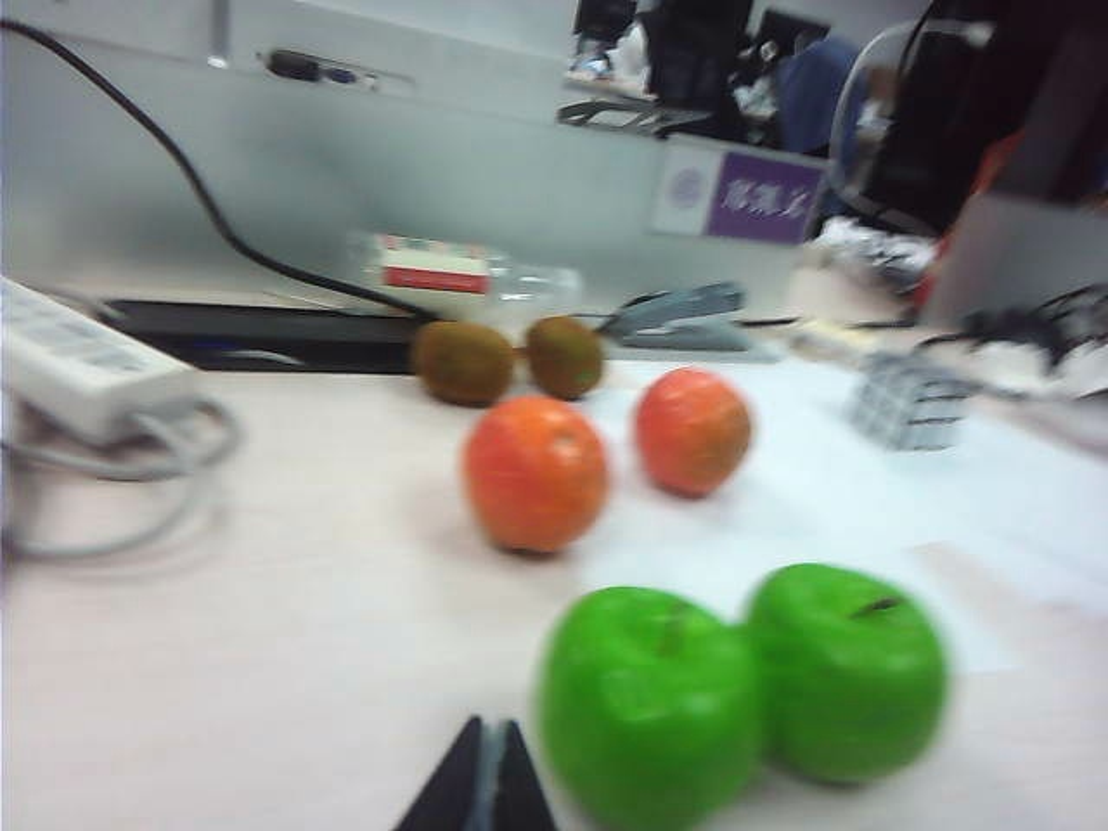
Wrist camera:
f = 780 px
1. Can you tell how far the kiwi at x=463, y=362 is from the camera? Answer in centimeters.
approx. 51 centimeters
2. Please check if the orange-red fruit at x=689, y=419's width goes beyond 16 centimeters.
no
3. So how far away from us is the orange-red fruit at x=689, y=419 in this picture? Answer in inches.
approx. 18 inches
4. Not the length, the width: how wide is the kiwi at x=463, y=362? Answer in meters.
approx. 0.06 meters
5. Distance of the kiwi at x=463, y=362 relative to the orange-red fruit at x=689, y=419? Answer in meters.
approx. 0.16 meters
